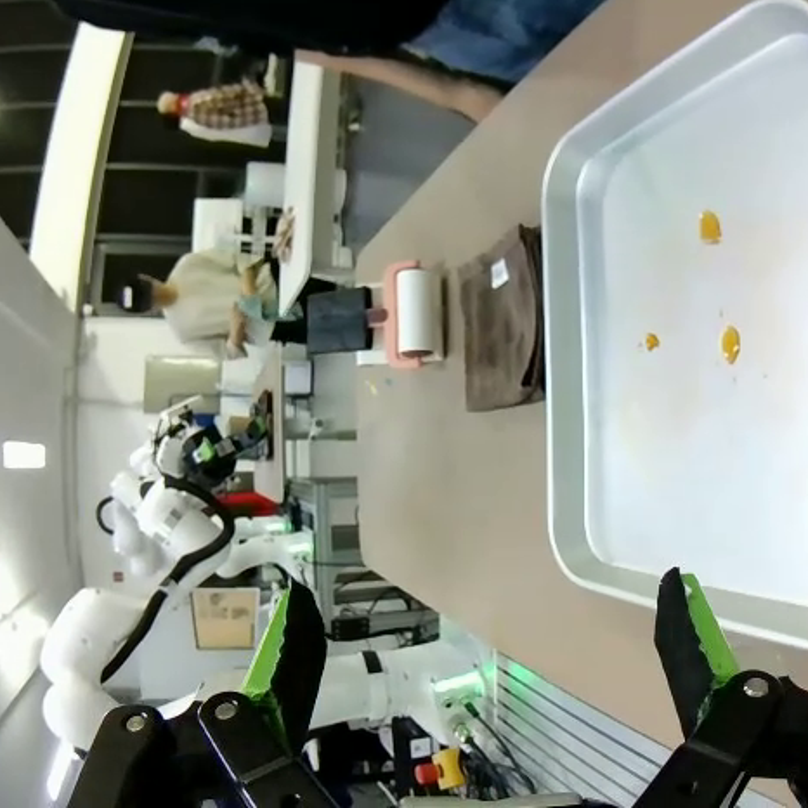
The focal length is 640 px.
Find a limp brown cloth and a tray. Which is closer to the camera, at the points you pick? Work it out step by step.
Limp brown cloth: at (500, 283), depth ≈ 61.9 cm
Tray: at (749, 474), depth ≈ 34.5 cm
Depths: 34.5 < 61.9
Answer: tray
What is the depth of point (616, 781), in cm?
65.2
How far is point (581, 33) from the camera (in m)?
0.497
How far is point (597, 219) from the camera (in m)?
0.487
